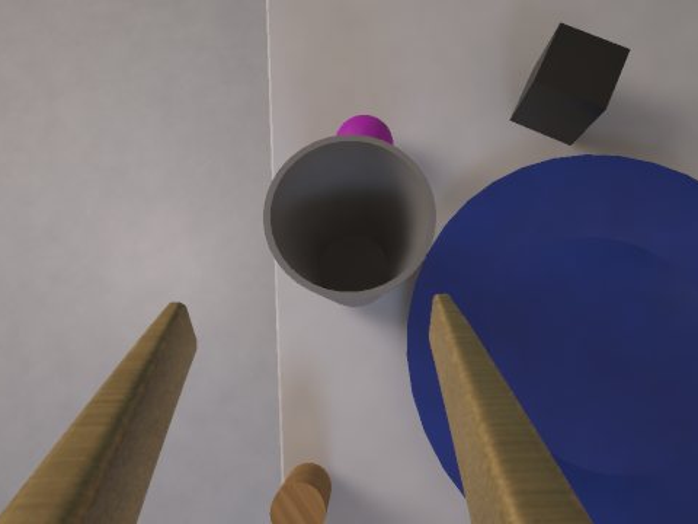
The left/right gap between the gripper fingers and the cylinder near 303,497 measures 0.014 meters to the left.
To line up with the plate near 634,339, the gripper must shift right.
Along the tool axis, the cup sits beyond the tool tip by 0.152 meters.
